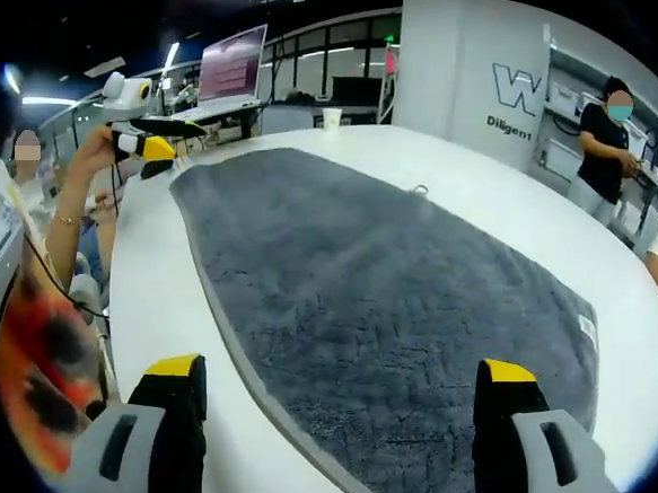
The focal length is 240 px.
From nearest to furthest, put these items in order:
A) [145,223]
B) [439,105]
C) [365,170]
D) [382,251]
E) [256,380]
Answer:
[256,380] → [382,251] → [145,223] → [365,170] → [439,105]

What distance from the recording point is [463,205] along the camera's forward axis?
0.363 metres

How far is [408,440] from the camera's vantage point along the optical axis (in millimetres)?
102

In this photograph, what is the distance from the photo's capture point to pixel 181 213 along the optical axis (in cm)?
31.1

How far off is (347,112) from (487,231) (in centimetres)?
252.1

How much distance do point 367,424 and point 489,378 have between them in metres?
0.079

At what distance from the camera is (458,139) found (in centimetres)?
220.3

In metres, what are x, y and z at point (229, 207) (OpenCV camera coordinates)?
(-0.142, -0.057, 0.318)

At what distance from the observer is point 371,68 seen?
2.969 m

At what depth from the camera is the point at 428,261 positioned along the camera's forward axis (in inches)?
9.29

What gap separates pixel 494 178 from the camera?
549mm

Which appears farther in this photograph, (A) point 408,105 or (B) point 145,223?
(A) point 408,105

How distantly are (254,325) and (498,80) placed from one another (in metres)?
2.879

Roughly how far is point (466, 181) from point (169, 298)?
593mm

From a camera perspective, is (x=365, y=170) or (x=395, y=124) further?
(x=395, y=124)

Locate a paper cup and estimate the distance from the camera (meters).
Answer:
(332, 117), 0.798 meters

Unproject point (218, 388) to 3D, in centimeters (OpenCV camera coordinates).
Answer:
(-7.4, 9.4, 12.7)

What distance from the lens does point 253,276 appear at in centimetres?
21.1
